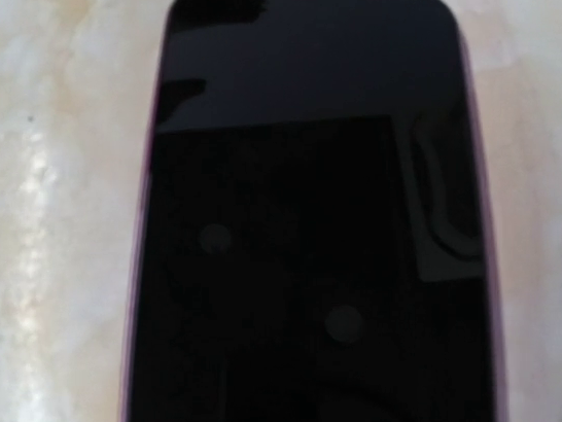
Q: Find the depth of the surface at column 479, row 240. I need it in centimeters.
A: 10.9 centimeters
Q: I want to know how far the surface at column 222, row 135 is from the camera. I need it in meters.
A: 0.112 meters
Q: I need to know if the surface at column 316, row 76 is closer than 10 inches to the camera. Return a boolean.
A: true
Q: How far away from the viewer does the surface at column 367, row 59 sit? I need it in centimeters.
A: 11.9 centimeters
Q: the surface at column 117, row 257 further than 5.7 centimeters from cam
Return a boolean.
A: true
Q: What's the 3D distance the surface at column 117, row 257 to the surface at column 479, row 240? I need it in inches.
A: 3.1 inches
